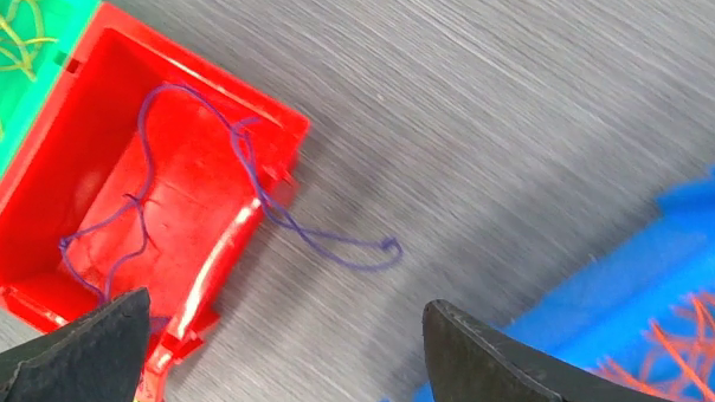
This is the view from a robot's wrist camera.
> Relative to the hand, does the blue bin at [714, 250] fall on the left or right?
Right
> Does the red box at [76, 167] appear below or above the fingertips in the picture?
Above
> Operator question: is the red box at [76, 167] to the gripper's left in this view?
Yep
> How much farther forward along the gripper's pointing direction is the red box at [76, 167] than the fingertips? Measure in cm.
Approximately 13.6 centimeters
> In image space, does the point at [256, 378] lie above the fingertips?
Nope
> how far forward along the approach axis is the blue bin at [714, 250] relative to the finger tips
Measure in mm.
Approximately 36 millimeters
